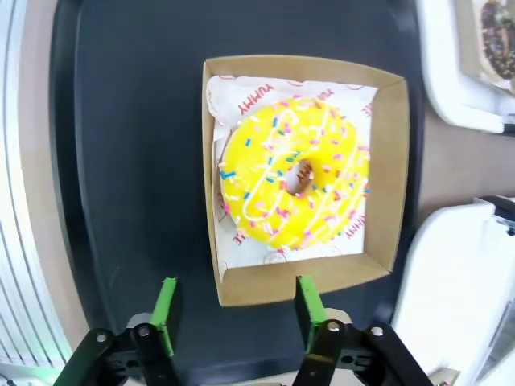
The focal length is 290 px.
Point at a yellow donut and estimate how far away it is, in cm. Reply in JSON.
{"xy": [290, 132], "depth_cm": 14.6}
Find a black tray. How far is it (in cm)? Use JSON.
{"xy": [127, 56], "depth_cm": 15.4}
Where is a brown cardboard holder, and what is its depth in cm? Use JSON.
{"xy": [261, 285], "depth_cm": 19.0}
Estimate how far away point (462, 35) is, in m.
0.198
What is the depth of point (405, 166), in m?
0.179
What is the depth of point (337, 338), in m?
0.092
